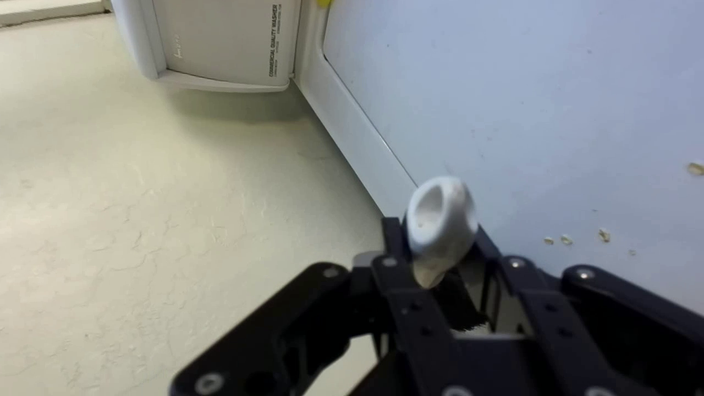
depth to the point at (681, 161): 0.196 metres
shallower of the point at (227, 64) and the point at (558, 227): the point at (558, 227)
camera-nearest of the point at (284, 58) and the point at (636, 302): the point at (636, 302)
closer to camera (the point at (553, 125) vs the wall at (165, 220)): the point at (553, 125)
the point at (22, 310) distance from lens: 0.394 metres
